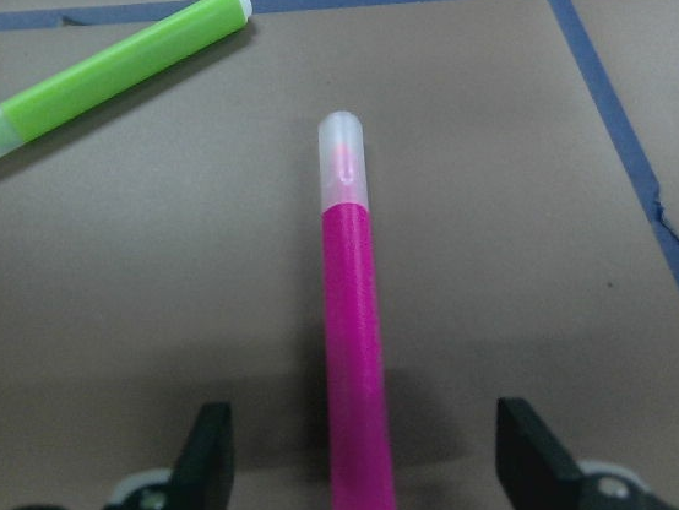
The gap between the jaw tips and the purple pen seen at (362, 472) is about 1.8 cm.
